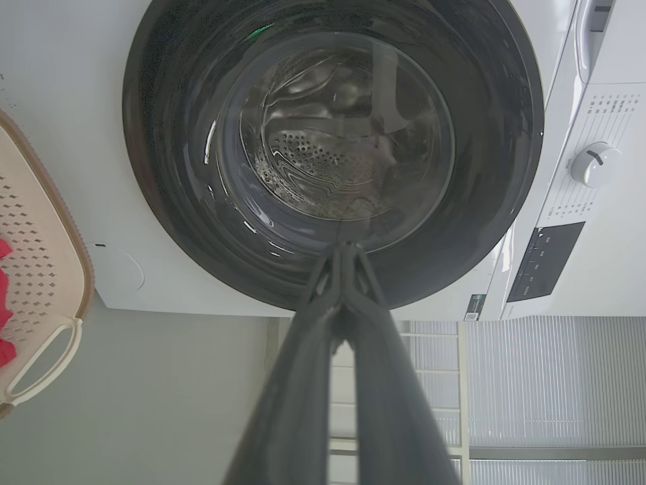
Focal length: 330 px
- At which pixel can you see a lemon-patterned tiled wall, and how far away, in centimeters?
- I'd need a view that shows the lemon-patterned tiled wall, and this one doesn't.
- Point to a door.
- column 190, row 223
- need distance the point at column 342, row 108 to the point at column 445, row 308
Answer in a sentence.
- That's roughly 37.1 centimeters.
